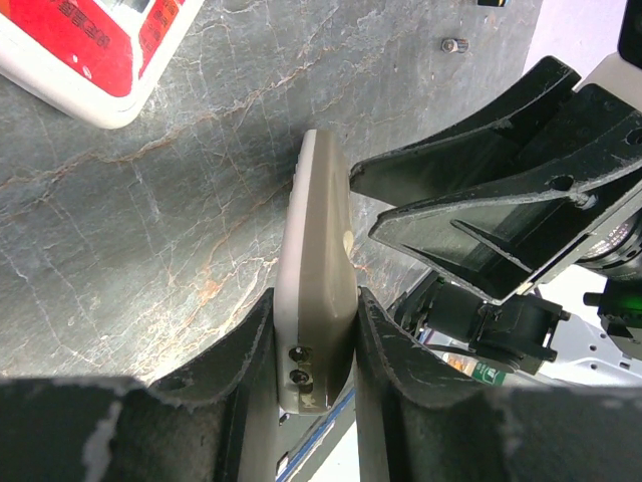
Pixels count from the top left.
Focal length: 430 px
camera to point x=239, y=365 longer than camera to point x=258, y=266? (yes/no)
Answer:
No.
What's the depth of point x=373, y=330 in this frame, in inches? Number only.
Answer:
4.1
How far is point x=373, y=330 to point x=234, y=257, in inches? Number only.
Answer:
4.2
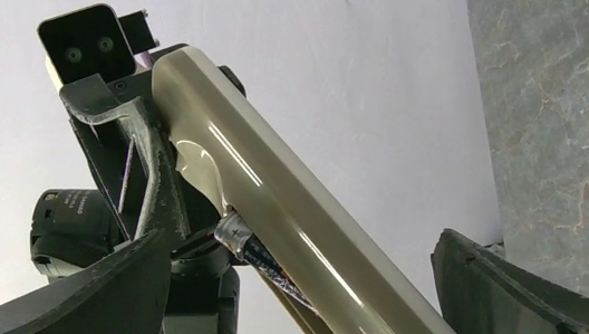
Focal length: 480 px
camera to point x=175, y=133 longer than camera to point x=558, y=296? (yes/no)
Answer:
Yes.
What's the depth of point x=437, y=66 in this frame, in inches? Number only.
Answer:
28.1
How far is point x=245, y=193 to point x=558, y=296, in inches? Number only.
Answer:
3.1
